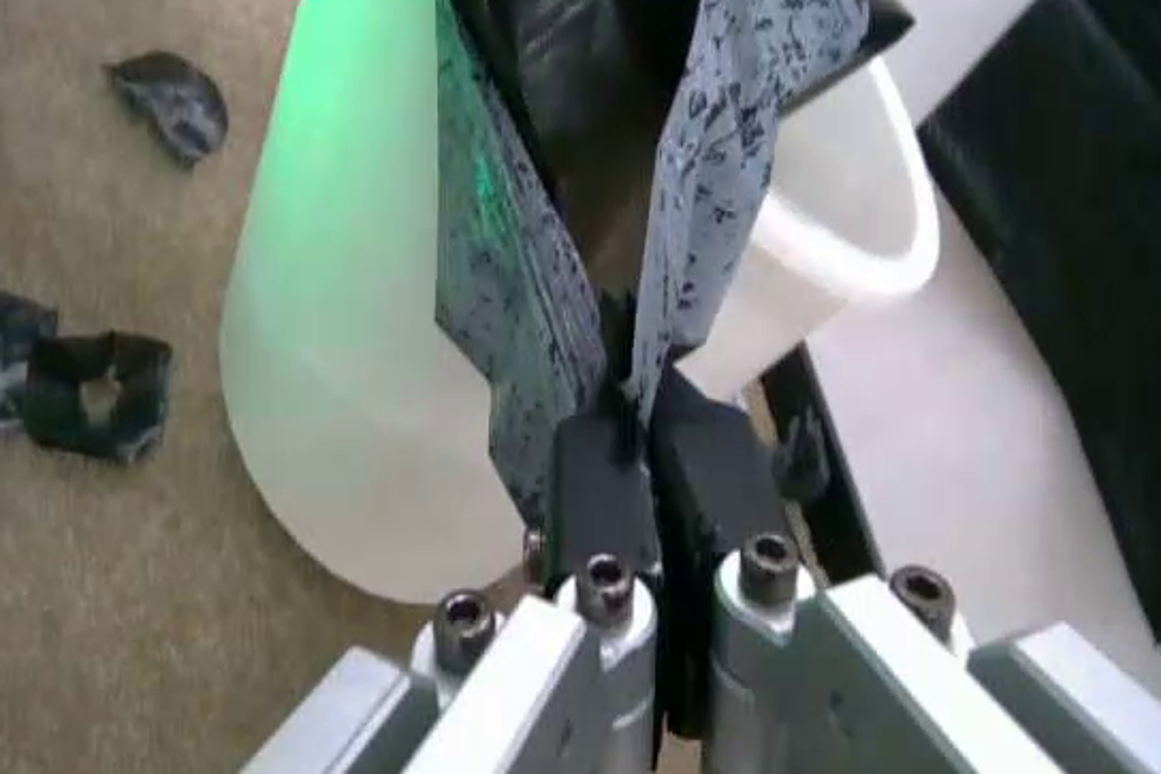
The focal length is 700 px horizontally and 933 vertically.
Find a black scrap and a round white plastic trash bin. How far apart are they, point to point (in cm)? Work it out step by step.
Black scrap: pixel (165, 88), depth ≈ 42.9 cm
Round white plastic trash bin: pixel (359, 412), depth ≈ 28.0 cm
Gap in the image plane ≈ 22.2 cm
Depth gap = 42.9 - 28.0 = 14.9 cm
Total distance = √(gap in the image plane² + depth gap²) = √(22.2² + 14.9²) = 26.7 cm
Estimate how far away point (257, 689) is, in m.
0.33
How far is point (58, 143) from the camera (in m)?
0.38
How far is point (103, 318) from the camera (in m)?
0.36
